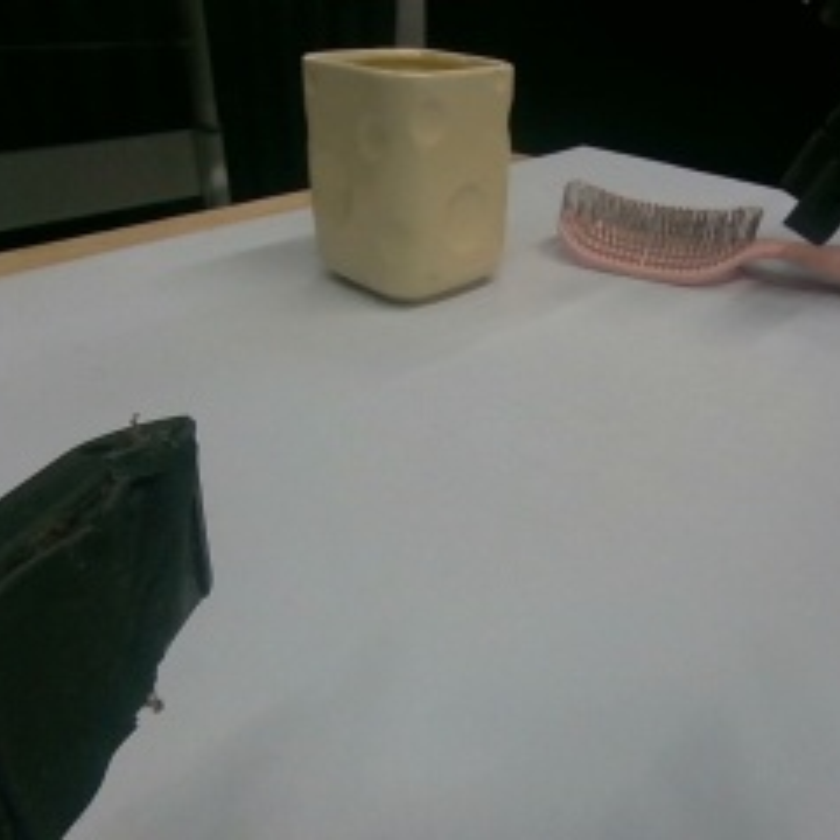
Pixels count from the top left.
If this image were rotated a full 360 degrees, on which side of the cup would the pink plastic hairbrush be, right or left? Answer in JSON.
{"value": "right"}
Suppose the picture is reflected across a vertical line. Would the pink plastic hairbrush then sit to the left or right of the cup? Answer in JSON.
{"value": "left"}
